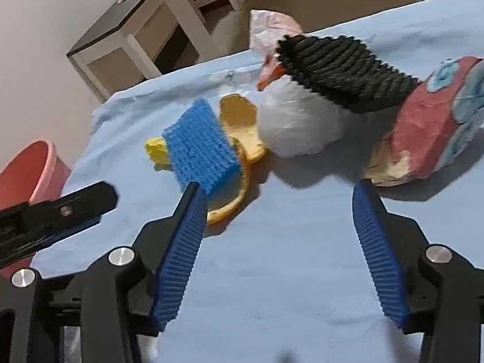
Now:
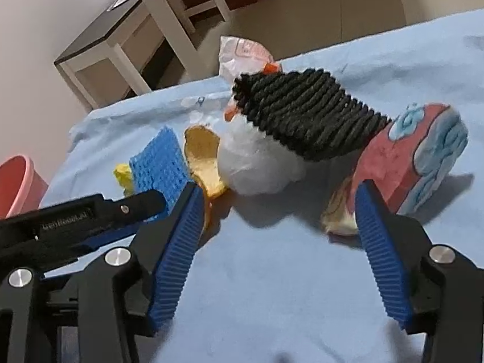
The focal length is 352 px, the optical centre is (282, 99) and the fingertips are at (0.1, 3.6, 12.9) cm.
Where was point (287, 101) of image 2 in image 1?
[328, 61]
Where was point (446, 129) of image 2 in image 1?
[480, 79]
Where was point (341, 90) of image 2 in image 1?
[373, 56]
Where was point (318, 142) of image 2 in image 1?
[363, 94]
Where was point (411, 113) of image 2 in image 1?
[446, 66]
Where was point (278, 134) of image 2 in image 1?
[324, 88]
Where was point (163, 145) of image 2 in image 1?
[199, 114]
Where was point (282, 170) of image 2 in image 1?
[323, 129]
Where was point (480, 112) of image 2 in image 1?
out of view
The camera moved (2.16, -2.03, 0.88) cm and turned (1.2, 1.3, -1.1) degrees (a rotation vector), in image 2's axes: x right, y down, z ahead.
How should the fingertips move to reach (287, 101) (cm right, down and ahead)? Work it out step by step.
Match in image 1: (328, 61)
Lens distortion: small
Corrected for the turn = (328, 61) rotated by (-1.2, -1.3, 1.1) degrees = (320, 69)
Shift in x = 320 - 287 = 33 px
Pixels from centre = 320 - 282 = 38 px
Depth = (focal length * move right - pixels from centre * move ahead) / shift = (352 * 2.16 - 38 * 0.88) / 33 = (760.32 - 33.44) / 33 = 726.88 / 33 = 22.0 cm
Right of the camera = (x - centre x) * depth / focal length = (287 - 282) * 22.0 / 352 = 0.3 cm
Down from the camera = (y - centre y) * depth / focal length = (101 - 99) * 22.0 / 352 = 0.1 cm
Offset = (right, down, depth) - fingertips = (0.3, 0.1, 22.0) - (0.1, 3.6, 12.9) = (0.2, -3.5, 9.1) cm
Would the fingertips close on that exact spot? no
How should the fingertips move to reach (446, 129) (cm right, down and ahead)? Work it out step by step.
Match in image 1: (480, 79)
Lens distortion: too large to triangulate
Depth by eye ~ 16.8 cm
Right of the camera ~ 8.5 cm
Down from the camera ~ 1.5 cm
Offset = (right, down, depth) - fingertips = (8.5, 1.5, 16.8) - (0.1, 3.6, 12.9) = (8.4, -2.1, 3.9) cm
Would the fingertips close on that exact spot? no
